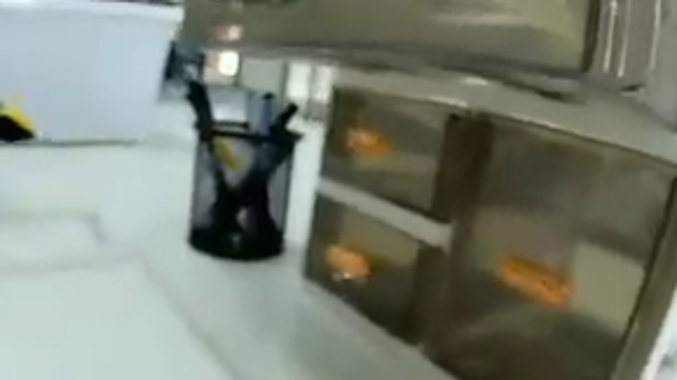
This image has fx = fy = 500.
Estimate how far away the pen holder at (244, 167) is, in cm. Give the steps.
Actual size: about 7.1 cm
Opposite edges: (196, 185), (286, 199)
Size in pixels = sqrt((286 - 196)^2 + (199 - 185)^2) = 91 px
Depth = focal length * actual size / size in pixels = 500 * 7.1 / 91 = 39.0 cm
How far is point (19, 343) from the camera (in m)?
0.221
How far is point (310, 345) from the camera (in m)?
0.271
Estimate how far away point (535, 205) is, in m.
0.196
